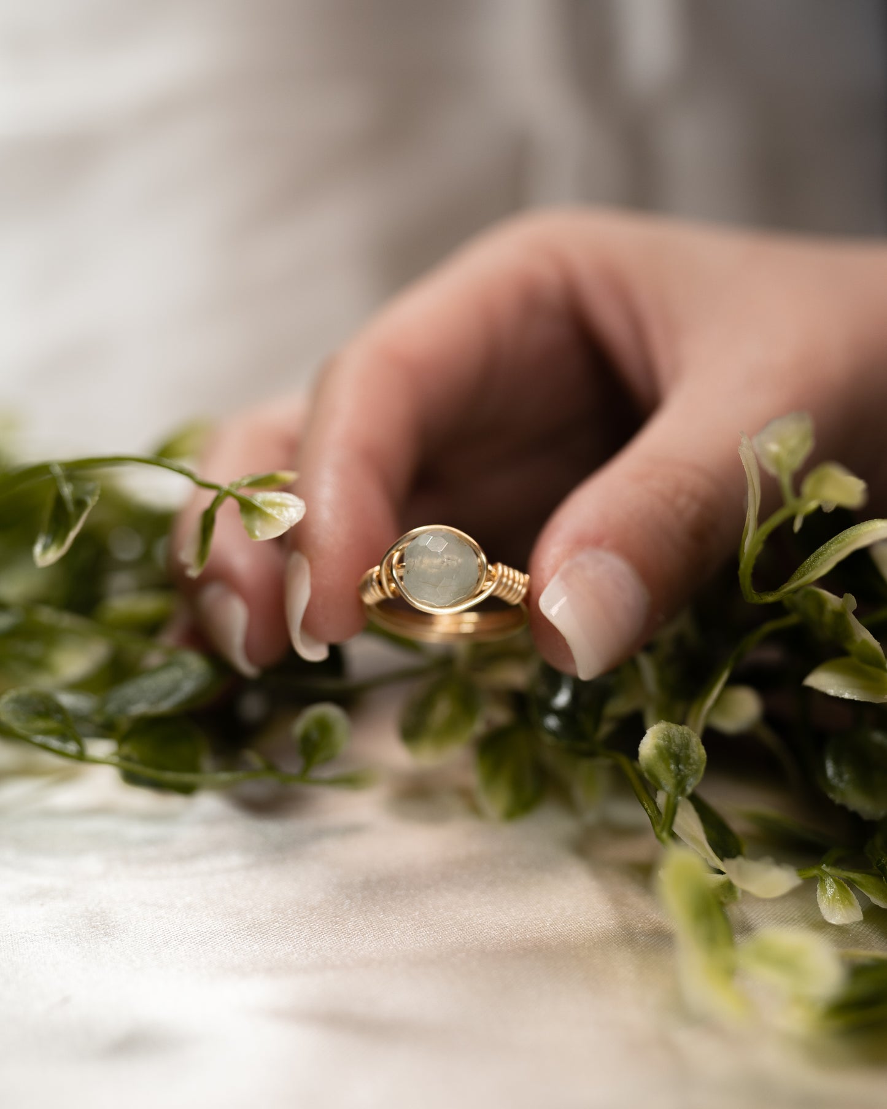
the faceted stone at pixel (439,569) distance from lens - 17.1 cm.
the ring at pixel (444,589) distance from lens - 17.2 cm.
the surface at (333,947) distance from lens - 16.7 cm.
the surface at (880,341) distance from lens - 21.2 cm.
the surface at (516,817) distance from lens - 19.5 cm.
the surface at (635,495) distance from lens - 18.3 cm.
